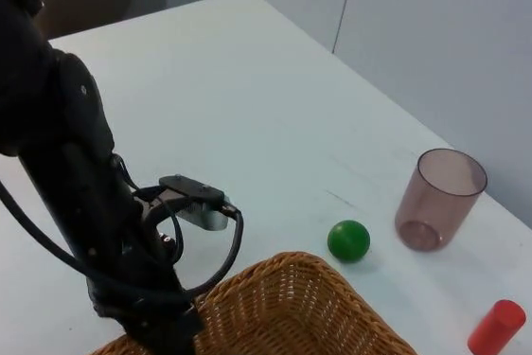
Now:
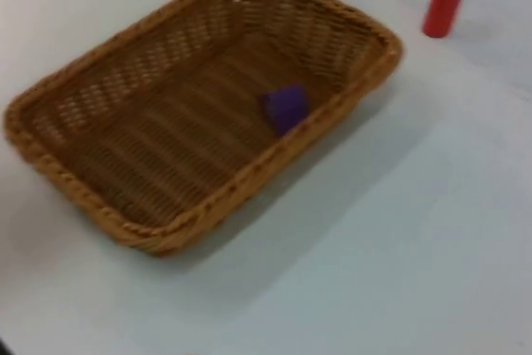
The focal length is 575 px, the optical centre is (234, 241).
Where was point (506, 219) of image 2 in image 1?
out of view
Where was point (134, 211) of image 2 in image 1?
out of view
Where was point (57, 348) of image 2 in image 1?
out of view
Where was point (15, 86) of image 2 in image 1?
[42, 330]
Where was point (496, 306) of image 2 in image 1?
out of view
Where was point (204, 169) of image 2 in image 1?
out of view
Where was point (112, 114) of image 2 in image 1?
out of view
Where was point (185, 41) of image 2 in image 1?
[223, 323]
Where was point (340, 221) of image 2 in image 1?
out of view
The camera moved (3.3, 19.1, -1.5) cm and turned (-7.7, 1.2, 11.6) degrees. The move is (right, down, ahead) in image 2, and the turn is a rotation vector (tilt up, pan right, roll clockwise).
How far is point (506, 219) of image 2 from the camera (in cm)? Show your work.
In image 1: out of view, so can't triangulate
Depth ~ 45.7 cm
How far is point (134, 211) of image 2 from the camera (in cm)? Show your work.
In image 1: out of view, so can't triangulate
Depth ~ 45.8 cm
